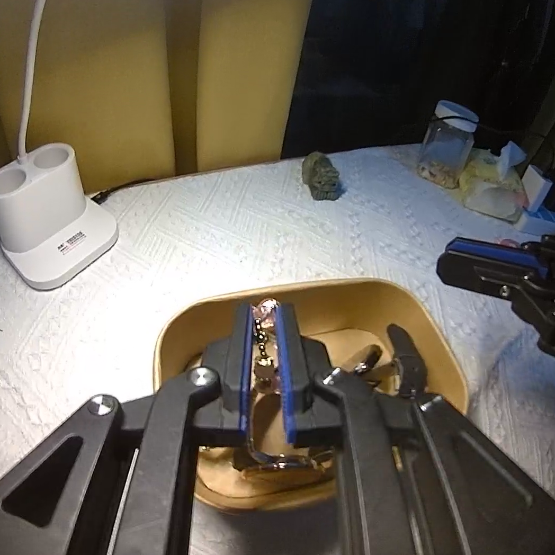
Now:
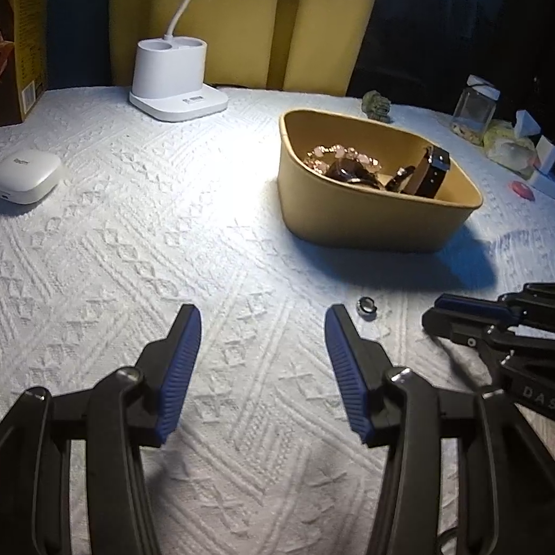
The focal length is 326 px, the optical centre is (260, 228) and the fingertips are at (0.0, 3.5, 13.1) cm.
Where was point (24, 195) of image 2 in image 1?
out of view
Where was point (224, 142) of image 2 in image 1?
[108, 322]
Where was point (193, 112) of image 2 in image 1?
[69, 271]
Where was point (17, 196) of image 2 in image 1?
out of view
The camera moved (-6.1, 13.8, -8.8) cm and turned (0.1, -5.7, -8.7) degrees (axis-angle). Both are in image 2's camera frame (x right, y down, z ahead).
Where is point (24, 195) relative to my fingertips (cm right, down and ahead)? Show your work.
Match in image 1: out of view, so can't triangulate
Depth ≈ 18.3 cm
Right of the camera ≈ -16.4 cm
Down from the camera ≈ -2.3 cm
Offset = (right, down, depth) - fingertips = (-16.4, -2.3, 18.3) - (0.0, 3.5, 13.1) = (-16.4, -5.8, 5.2) cm
Is that point where the fingertips would close? no
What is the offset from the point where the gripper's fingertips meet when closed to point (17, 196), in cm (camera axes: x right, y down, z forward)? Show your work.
Match in image 1: out of view, so can't triangulate
Depth ≈ 18.2 cm
Right of the camera ≈ -17.1 cm
Down from the camera ≈ -2.3 cm
Offset = (right, down, depth) - fingertips = (-17.1, -2.3, 18.2) - (0.0, 3.5, 13.1) = (-17.1, -5.8, 5.1) cm
Is that point where the fingertips would close? no
